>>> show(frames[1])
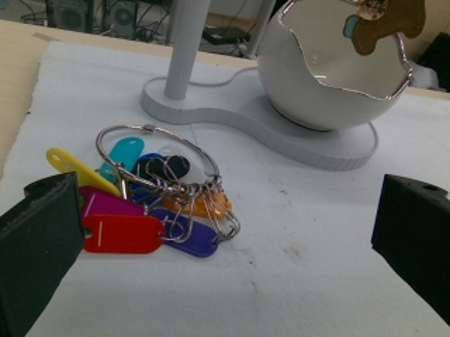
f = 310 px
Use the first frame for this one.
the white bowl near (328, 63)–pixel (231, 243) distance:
25 cm
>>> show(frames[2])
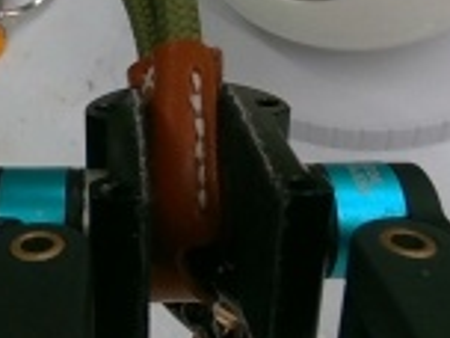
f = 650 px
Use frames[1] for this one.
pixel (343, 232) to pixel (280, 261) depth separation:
4 cm
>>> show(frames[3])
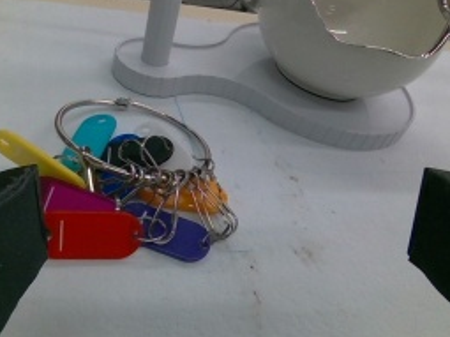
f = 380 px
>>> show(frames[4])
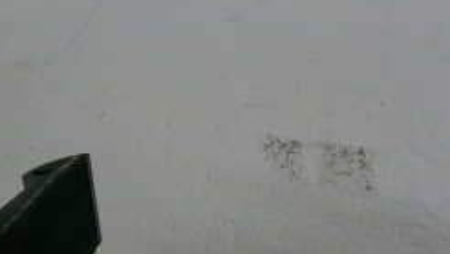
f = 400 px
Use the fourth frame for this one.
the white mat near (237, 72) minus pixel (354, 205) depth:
6 cm
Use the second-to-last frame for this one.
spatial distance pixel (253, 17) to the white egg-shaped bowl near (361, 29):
16 cm
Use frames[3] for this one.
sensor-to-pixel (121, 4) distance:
39 cm
